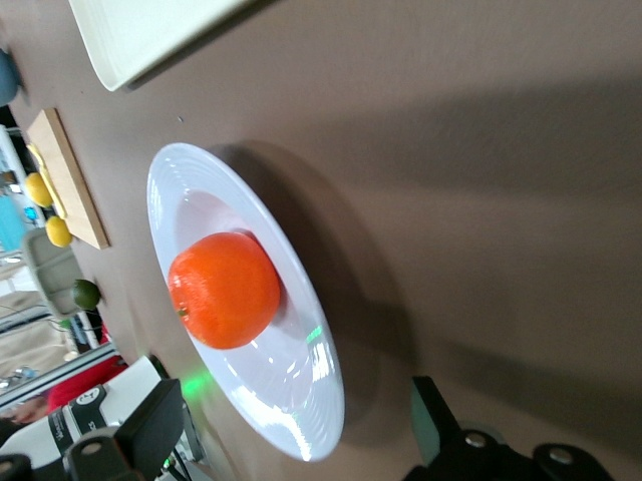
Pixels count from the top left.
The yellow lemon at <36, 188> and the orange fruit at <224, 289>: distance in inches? 38.4
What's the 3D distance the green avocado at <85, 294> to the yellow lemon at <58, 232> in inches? 6.8
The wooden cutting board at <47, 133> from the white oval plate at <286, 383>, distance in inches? 26.0
